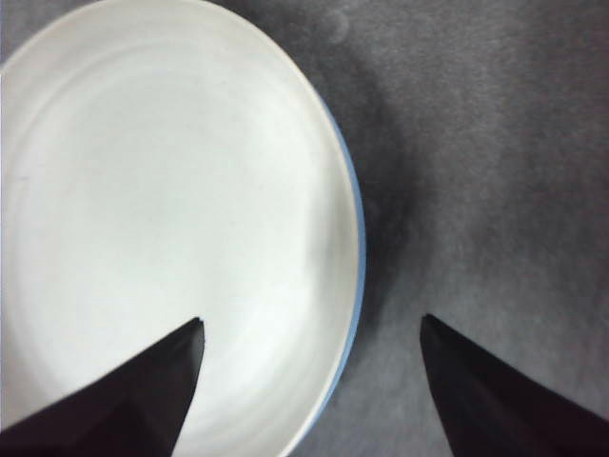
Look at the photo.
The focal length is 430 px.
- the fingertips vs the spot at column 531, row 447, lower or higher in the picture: higher
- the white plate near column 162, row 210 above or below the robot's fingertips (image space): above
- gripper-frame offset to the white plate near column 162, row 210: 71mm left, 7mm up and 86mm forward
